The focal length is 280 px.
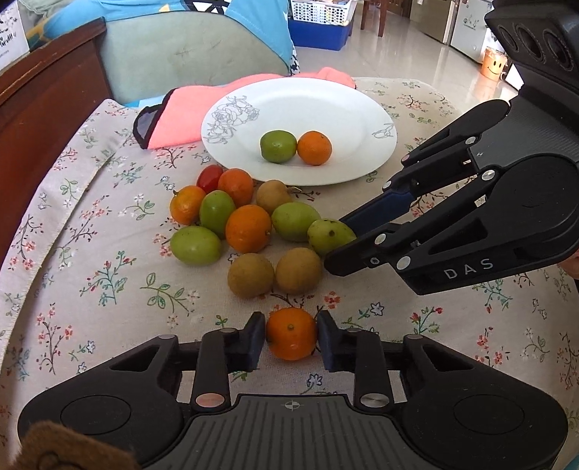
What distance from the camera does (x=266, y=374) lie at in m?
0.148

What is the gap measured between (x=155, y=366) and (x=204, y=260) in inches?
4.62

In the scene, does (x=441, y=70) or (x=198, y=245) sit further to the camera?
(x=441, y=70)

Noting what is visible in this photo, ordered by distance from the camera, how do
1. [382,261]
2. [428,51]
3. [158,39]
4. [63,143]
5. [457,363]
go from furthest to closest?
[428,51] → [158,39] → [63,143] → [382,261] → [457,363]

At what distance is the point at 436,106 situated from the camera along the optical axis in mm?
366

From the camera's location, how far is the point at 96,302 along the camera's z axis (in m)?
0.173

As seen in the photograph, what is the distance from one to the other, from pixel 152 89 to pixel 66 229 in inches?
12.02

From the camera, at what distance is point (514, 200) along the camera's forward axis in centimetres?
8.0

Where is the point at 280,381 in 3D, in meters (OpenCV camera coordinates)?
(-0.006, 0.084, 0.146)

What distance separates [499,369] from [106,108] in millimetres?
546

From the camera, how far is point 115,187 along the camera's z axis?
9.97 inches

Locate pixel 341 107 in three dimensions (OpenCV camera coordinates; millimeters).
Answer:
(62, -154, 310)

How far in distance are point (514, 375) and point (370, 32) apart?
9.252 ft

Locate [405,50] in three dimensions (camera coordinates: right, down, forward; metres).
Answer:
(0.887, -1.448, 1.705)

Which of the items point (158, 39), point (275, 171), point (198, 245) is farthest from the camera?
point (158, 39)

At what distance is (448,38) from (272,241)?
3290 mm

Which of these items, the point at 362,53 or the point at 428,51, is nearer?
the point at 362,53

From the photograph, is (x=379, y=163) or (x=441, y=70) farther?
(x=441, y=70)

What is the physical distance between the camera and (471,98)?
1264mm

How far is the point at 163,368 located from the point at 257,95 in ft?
1.065

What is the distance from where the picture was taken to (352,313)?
171mm

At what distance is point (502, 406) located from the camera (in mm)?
44

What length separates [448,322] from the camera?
0.539ft
